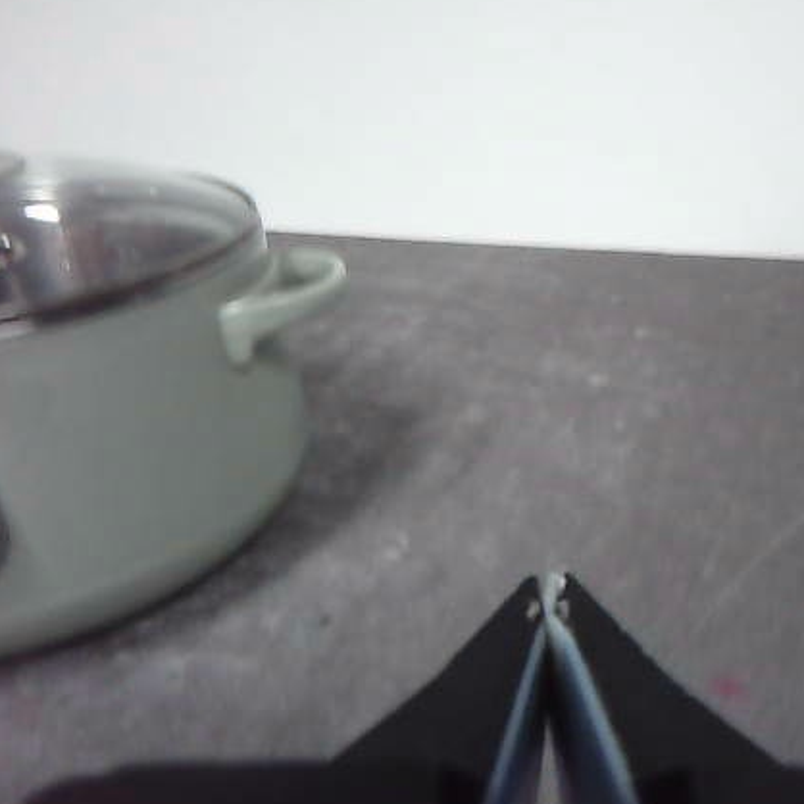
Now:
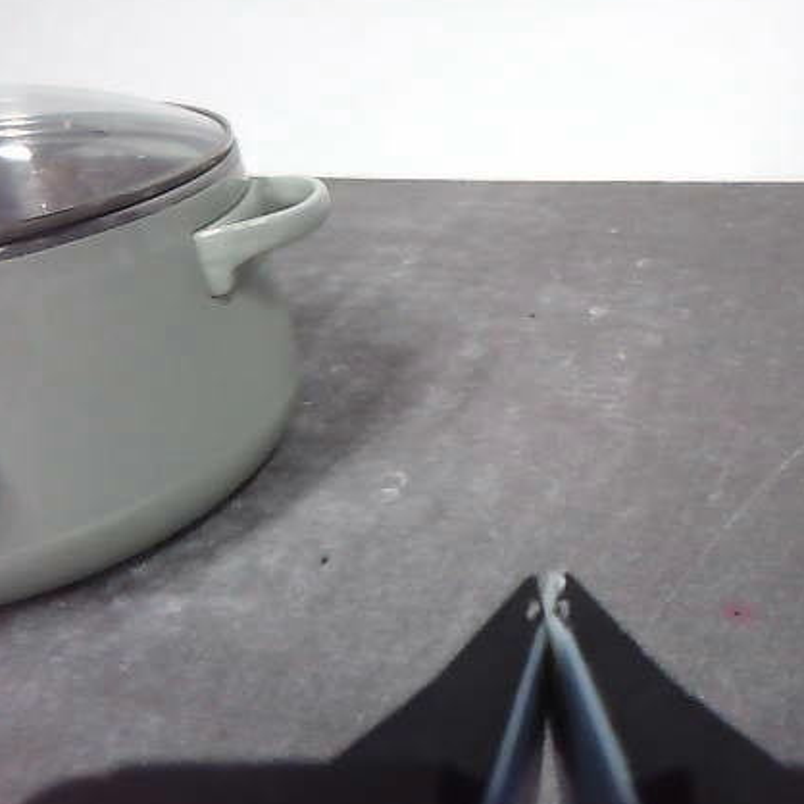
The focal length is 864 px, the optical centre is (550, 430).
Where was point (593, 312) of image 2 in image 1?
[593, 381]
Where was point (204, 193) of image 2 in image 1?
[230, 271]
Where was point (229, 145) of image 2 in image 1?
[254, 222]
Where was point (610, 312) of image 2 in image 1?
[610, 381]
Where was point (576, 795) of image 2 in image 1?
on the gripper
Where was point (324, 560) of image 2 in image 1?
[324, 622]
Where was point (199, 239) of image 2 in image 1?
[223, 316]
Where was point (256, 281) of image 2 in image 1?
[273, 351]
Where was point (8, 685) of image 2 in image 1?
[11, 738]
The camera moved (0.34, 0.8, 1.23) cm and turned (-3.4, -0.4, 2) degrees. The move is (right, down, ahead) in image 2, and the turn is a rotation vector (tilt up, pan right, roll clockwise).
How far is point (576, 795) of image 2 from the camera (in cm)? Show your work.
Same point in image 1: it moves with the camera, so can't triangulate
Depth ≈ 10.5 cm
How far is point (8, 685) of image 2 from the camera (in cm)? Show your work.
Same point in image 1: (11, 738)
Lens distortion: small
Without the rotation = (11, 738) rotated by (3.4, 0.4, -2) degrees = (40, 698)
Disparity in x = 40 − 8 = 32 px
Pixels from centre = 40 − 550 = -510 px
Depth = (focal length × move right − pixels from centre × move ahead) / disparity = (864 × 0.34 − (-510) × 1.23) / 32 = (293.76 − (-627.3)) / 32 = 921.06 / 32 = 28.8 cm
